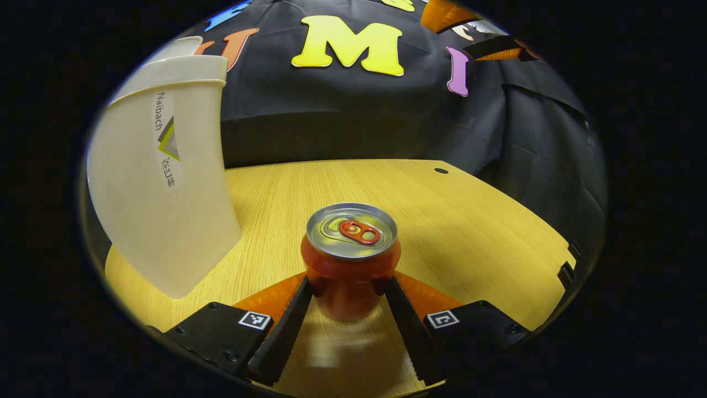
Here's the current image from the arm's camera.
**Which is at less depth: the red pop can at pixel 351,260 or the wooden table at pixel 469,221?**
red pop can

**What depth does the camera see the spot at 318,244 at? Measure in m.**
0.086

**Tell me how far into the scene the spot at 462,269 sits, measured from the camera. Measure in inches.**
7.1

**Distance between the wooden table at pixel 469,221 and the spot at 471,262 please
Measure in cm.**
12.1

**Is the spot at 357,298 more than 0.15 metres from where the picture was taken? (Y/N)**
N

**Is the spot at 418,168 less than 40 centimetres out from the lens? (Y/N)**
N

